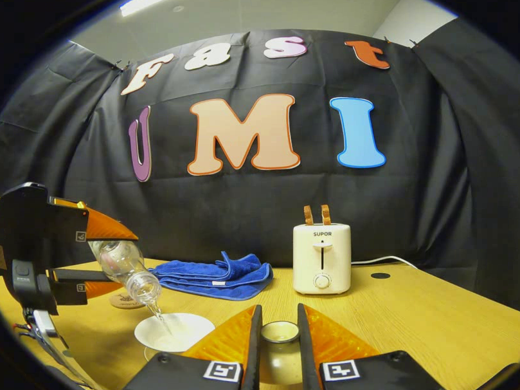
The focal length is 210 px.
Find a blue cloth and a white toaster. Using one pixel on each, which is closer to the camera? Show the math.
Blue cloth: at (231, 279), depth ≈ 50.1 cm
White toaster: at (320, 241), depth ≈ 41.3 cm
Comparison: 41.3 < 50.1
Closer to the camera: white toaster
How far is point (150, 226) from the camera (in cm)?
71.1
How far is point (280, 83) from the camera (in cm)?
62.4
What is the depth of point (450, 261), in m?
0.549
